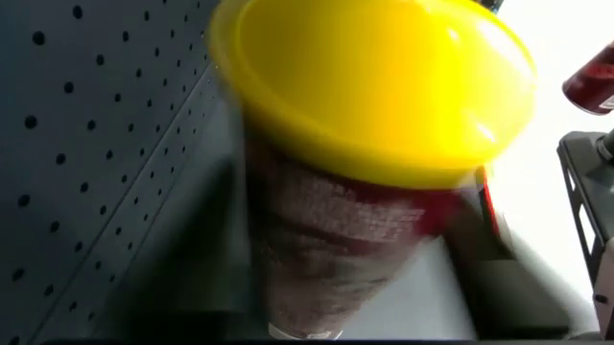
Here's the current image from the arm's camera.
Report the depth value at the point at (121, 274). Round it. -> approx. 23 cm
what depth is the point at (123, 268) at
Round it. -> approx. 23 cm
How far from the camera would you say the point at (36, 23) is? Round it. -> approx. 14 cm
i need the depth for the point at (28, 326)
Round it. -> approx. 16 cm
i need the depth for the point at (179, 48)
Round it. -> approx. 26 cm
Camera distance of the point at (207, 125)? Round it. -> approx. 34 cm
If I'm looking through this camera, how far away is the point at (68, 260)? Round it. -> approx. 18 cm
